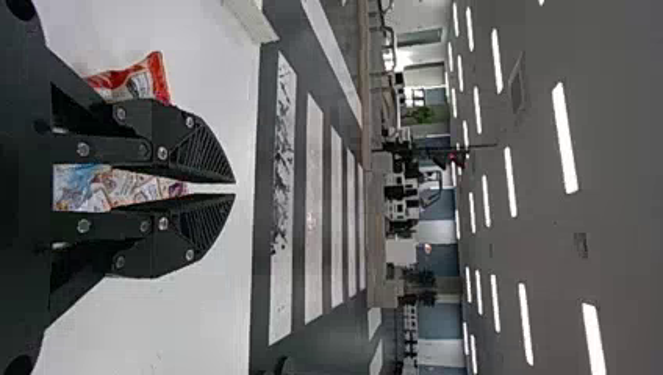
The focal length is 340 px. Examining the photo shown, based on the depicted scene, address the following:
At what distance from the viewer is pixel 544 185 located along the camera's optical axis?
4502 millimetres

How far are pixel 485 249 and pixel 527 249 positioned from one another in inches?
141.23

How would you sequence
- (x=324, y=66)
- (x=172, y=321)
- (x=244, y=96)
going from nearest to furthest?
(x=172, y=321) → (x=244, y=96) → (x=324, y=66)

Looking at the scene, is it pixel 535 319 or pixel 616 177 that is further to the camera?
pixel 535 319

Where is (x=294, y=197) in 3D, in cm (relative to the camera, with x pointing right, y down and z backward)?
(-36.6, 10.1, -296.3)

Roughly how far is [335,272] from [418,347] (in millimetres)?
12375

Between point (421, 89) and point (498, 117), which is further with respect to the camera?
point (421, 89)

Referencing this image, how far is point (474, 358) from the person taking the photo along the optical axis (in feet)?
37.064

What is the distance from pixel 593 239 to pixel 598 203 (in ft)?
1.244

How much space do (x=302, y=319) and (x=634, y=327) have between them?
271.5cm

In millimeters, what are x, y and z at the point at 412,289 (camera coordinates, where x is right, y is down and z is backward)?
(3263, 4516, -14727)

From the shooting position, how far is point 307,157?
334.6cm

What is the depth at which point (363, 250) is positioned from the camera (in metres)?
6.257

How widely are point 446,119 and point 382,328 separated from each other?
10.453m

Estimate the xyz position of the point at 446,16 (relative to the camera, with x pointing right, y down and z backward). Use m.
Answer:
(4.149, -6.440, -12.786)

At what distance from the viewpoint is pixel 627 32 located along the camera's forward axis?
265.2cm

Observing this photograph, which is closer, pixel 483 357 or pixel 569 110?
pixel 569 110

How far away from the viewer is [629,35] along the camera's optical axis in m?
2.638

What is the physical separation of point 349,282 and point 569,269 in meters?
2.735

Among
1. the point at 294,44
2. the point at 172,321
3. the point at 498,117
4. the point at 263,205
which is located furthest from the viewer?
the point at 498,117

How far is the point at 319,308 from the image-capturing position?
136.28 inches

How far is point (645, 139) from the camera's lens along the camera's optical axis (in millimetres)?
2490

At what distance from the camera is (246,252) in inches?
23.56
